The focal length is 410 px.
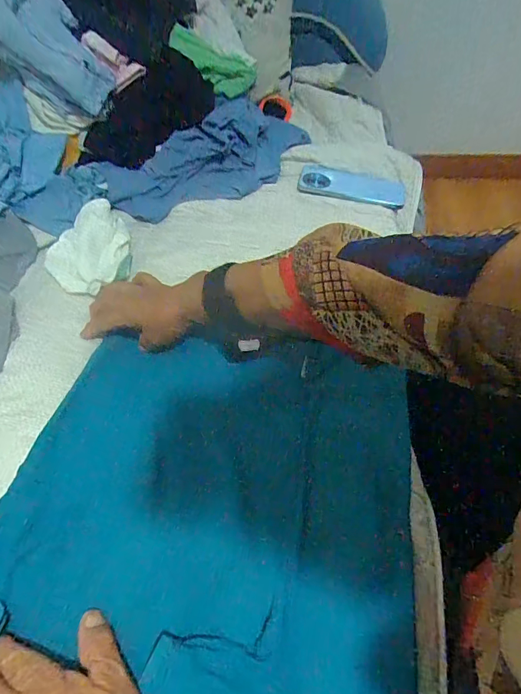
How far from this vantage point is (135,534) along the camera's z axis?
36.4cm

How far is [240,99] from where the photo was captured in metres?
0.719

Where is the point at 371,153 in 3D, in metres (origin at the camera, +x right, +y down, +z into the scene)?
(0.199, -0.346, 0.739)

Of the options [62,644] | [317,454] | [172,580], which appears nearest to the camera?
[62,644]

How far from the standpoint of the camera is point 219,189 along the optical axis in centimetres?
67.3

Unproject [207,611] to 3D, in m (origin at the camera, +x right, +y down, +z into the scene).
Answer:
(-0.044, 0.217, 0.339)

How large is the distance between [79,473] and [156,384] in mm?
108

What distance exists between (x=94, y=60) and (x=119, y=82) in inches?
1.83

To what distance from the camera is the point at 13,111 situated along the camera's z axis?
0.704m

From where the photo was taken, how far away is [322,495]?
39.3 cm

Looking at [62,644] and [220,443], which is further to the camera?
[220,443]

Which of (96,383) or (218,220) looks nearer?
(96,383)

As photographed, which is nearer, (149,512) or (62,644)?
(62,644)

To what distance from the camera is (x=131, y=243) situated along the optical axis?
0.605 meters

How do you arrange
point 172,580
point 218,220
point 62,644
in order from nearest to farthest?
point 62,644 → point 172,580 → point 218,220

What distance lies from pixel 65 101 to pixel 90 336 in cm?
44.0

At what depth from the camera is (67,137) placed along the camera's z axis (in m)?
0.707

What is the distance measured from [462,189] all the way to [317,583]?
22.92 inches

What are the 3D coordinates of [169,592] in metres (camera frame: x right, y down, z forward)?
(-0.076, 0.204, 0.344)

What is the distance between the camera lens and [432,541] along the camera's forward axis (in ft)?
1.192

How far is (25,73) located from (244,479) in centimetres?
71.0

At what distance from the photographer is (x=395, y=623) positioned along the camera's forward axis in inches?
13.15

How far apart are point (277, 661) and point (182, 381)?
25.2 centimetres
